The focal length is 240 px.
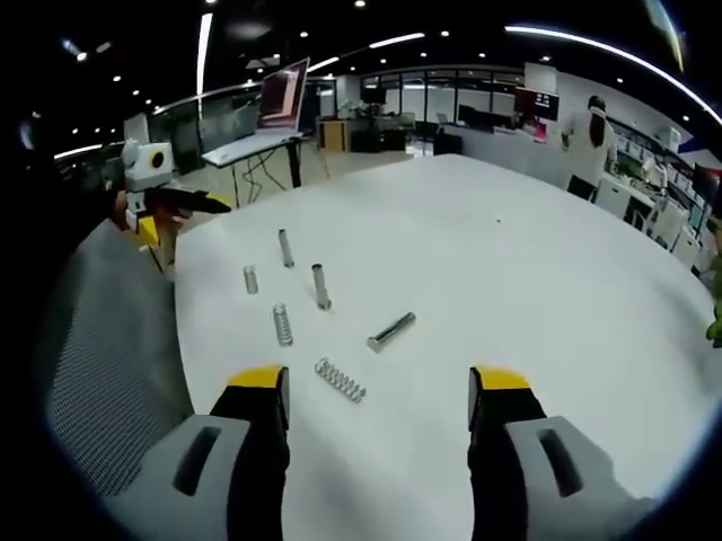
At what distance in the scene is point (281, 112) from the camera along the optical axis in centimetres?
58.2

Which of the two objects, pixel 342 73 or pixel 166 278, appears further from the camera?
pixel 342 73

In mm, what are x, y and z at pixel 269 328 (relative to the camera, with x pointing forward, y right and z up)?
(250, -117, -70)

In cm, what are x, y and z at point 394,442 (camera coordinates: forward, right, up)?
(15.2, 1.8, -13.9)

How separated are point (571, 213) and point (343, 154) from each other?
456.7 centimetres

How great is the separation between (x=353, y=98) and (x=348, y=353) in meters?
6.154

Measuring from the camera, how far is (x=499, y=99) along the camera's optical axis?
3.375 meters

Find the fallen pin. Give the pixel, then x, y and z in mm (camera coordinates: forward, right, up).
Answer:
(392, 331), at (238, 21, -66)

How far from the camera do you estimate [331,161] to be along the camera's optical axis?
399.8 cm

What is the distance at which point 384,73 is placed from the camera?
4.288 m

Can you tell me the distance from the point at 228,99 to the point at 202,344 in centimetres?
609.5

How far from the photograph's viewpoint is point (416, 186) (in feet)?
2.051

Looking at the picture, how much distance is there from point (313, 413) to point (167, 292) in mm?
335

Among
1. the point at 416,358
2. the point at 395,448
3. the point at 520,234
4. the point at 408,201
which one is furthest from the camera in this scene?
the point at 408,201

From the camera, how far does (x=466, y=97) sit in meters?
3.793

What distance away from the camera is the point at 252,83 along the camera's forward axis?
12.259 feet

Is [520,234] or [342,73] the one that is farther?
[342,73]

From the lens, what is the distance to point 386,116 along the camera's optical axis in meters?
4.234
